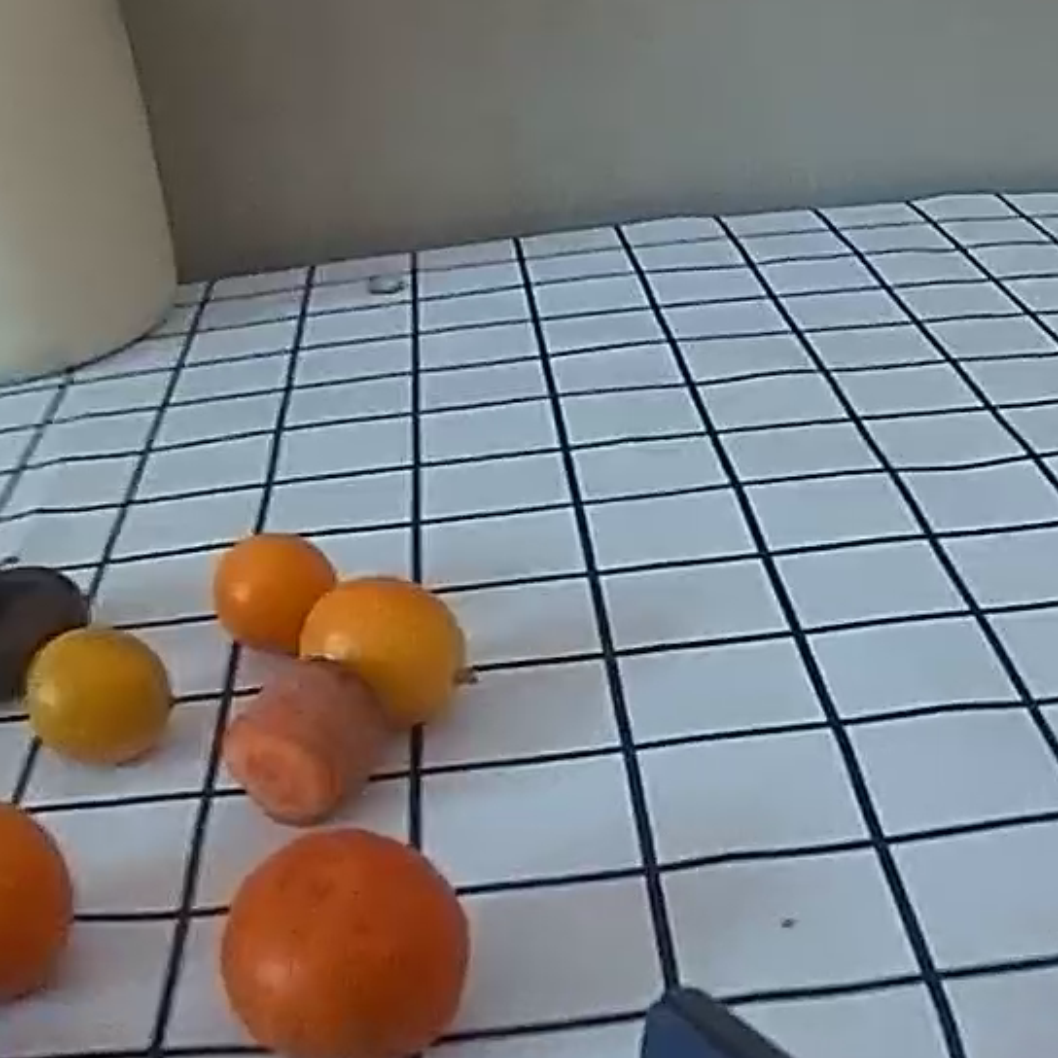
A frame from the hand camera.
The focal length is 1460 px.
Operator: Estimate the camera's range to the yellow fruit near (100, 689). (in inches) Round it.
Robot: 13 in.
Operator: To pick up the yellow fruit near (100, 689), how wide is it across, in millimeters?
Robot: 33 mm.
